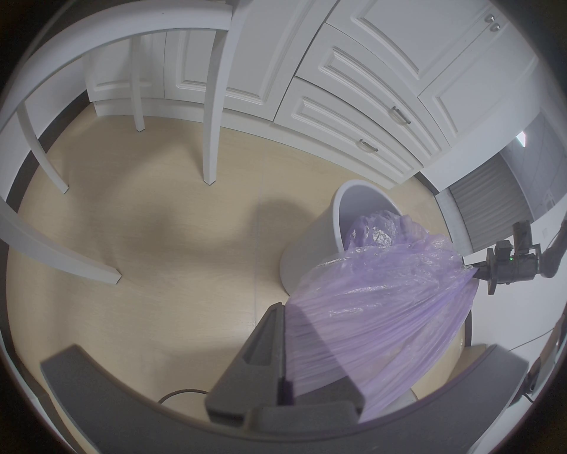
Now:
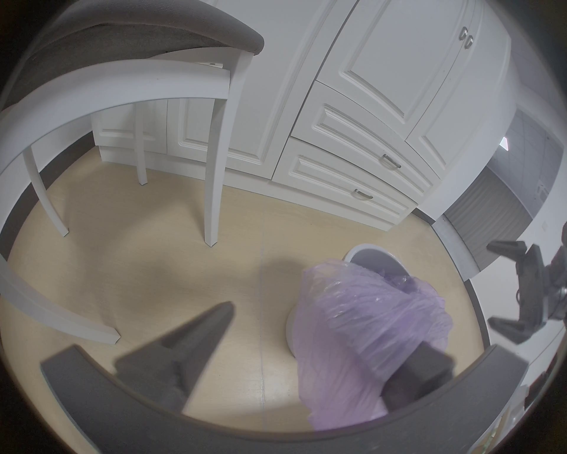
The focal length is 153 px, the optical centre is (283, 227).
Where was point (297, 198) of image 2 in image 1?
[299, 143]
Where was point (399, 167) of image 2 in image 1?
[408, 122]
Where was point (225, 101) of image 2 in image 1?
[226, 32]
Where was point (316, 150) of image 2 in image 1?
[321, 93]
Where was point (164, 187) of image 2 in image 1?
[162, 131]
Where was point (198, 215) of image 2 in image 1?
[197, 155]
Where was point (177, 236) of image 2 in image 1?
[175, 176]
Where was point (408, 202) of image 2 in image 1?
[414, 161]
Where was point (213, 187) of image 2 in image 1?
[212, 119]
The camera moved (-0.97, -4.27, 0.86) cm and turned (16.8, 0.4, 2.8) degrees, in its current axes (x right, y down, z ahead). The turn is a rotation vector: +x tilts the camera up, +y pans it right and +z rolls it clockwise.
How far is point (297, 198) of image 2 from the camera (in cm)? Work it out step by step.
Same point in image 1: (299, 143)
Lens distortion: too large to triangulate
Estimated depth: about 64.9 cm
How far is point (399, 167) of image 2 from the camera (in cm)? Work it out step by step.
Same point in image 1: (408, 122)
Lens distortion: too large to triangulate
Estimated depth: about 50.4 cm
